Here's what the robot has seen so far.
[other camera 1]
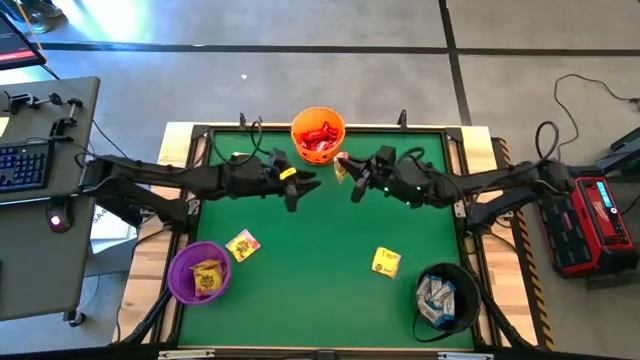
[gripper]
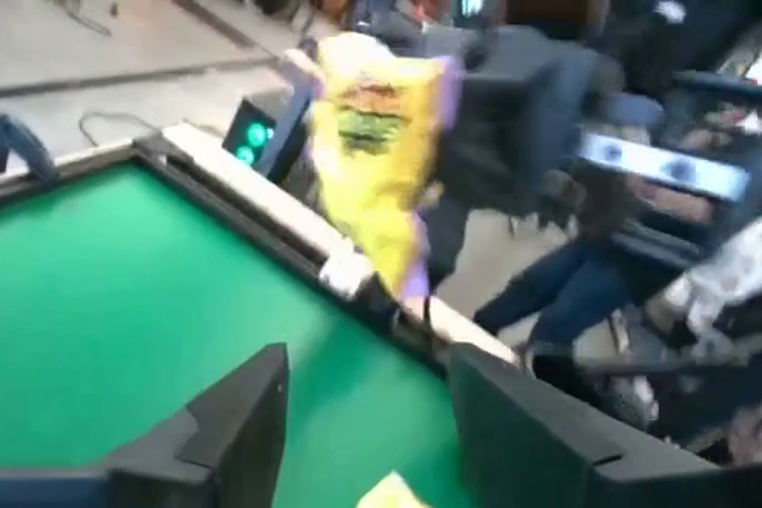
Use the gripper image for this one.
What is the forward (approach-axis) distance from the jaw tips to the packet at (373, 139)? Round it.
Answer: 6 centimeters
